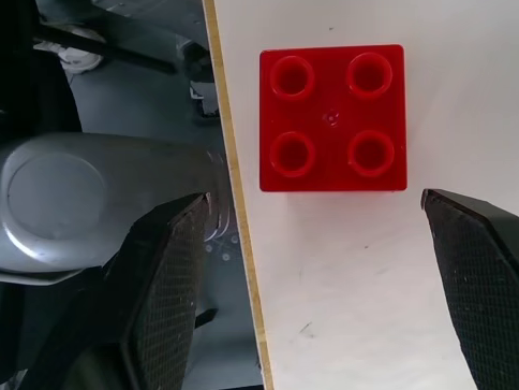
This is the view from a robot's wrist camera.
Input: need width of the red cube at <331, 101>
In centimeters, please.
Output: 3.4 centimeters
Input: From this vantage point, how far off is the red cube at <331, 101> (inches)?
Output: 3.9 inches
